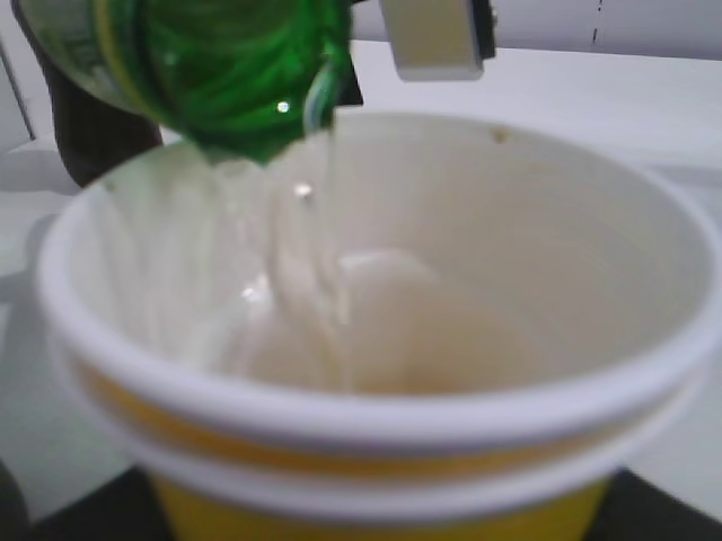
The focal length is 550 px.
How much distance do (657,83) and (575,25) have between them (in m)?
0.154

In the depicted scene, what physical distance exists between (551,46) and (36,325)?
0.563m

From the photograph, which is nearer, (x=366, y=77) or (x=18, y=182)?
(x=18, y=182)

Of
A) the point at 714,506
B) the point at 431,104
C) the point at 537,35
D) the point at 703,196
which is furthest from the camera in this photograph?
the point at 537,35

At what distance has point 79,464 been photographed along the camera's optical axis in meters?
0.177

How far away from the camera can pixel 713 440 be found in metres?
0.176

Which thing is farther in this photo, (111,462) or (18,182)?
(18,182)

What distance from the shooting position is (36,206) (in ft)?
1.052

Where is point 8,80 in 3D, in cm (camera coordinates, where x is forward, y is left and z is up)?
(40.8, 25.7, 12.5)

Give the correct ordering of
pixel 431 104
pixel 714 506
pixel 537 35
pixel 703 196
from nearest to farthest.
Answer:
pixel 714 506 < pixel 703 196 < pixel 431 104 < pixel 537 35

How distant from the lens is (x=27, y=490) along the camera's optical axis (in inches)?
6.67

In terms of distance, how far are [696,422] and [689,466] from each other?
19 mm

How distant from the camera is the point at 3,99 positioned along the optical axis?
404mm

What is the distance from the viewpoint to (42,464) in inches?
6.98

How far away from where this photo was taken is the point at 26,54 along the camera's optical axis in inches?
16.35

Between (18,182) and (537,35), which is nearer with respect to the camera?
(18,182)

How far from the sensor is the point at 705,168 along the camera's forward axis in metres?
0.336

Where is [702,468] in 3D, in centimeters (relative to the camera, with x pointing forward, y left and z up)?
(16.8, -10.2, -6.5)

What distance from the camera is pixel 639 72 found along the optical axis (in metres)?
0.496

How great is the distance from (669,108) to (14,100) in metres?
0.485

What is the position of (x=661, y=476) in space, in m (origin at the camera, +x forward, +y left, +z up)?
(0.166, -0.089, -0.066)

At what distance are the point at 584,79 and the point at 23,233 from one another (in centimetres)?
44.2

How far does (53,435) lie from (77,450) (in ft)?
0.040
